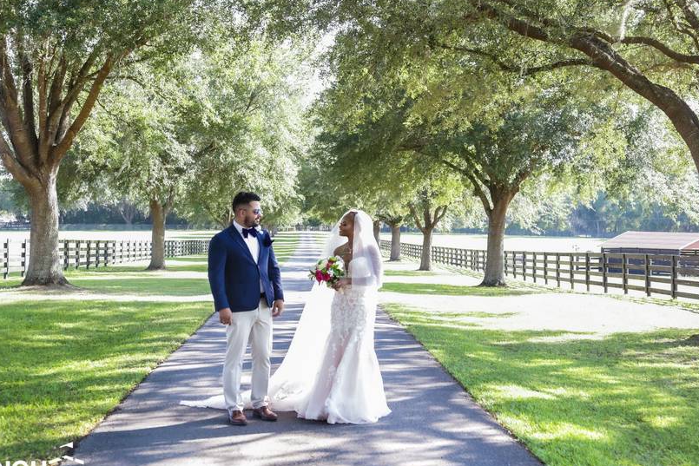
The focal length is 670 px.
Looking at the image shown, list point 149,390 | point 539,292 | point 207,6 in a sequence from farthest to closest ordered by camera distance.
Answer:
point 539,292 > point 207,6 > point 149,390

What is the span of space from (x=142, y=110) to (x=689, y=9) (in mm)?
15468

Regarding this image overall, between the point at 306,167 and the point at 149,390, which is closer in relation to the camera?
the point at 149,390

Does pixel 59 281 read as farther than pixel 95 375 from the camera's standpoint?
Yes

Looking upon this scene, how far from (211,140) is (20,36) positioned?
1236 cm

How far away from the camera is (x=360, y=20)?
10969 millimetres

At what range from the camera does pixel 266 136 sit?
29361 mm

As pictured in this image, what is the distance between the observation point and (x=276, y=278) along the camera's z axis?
20.4 feet

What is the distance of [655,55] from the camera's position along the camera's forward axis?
539 inches

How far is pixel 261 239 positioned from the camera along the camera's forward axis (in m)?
6.12

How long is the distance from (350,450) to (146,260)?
141ft

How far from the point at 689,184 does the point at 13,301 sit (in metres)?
20.6

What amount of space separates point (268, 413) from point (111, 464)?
163 cm

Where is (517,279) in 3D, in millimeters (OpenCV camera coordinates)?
(7946, 2223, 31695)

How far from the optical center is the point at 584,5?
967cm

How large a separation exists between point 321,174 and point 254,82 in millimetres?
4784

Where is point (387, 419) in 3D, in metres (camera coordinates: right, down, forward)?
(0.34, 1.65, 5.92)

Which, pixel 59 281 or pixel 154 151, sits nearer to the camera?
pixel 59 281

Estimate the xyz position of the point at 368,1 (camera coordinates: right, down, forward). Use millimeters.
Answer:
(310, -3773, 10820)

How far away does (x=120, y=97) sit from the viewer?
20.7m

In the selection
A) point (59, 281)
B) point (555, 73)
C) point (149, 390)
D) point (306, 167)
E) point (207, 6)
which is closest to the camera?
point (149, 390)

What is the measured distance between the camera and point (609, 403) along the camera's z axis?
685 cm

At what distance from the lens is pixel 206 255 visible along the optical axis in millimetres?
61062
